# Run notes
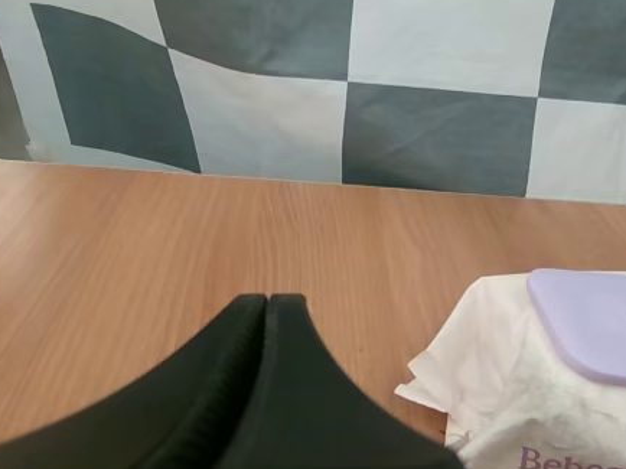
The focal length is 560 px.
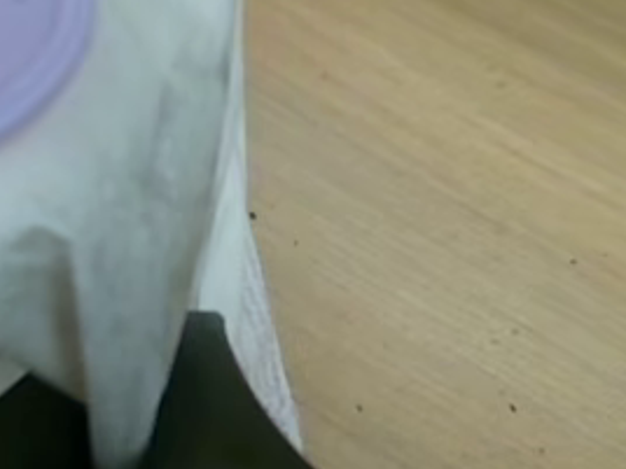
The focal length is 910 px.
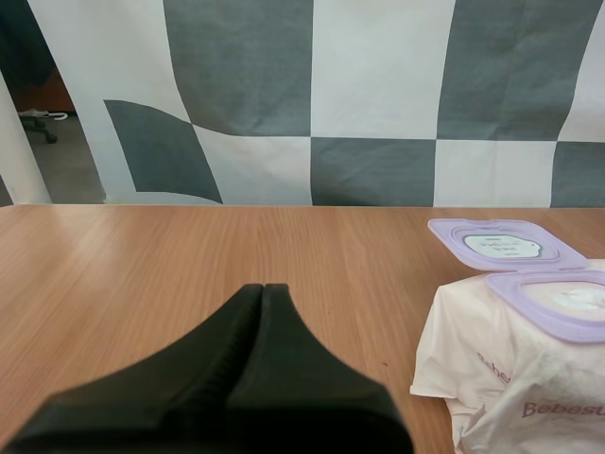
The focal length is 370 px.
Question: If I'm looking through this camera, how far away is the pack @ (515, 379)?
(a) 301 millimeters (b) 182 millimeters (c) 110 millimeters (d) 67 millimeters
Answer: (b) 182 millimeters

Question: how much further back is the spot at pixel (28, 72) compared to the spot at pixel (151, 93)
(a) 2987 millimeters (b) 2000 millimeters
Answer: (b) 2000 millimeters

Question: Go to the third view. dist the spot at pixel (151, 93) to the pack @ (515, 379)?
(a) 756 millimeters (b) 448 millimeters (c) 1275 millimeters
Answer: (b) 448 millimeters

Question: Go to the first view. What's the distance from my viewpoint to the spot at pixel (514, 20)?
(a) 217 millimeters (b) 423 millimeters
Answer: (b) 423 millimeters

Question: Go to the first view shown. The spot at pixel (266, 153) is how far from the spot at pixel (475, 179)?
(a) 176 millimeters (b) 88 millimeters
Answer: (a) 176 millimeters

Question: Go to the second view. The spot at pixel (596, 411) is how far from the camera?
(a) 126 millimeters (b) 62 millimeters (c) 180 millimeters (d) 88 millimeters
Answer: (c) 180 millimeters

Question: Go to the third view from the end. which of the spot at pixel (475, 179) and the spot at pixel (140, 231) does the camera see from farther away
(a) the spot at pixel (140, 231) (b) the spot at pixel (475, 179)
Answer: (b) the spot at pixel (475, 179)

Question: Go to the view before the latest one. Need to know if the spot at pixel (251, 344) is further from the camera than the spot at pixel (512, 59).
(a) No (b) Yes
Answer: (a) No

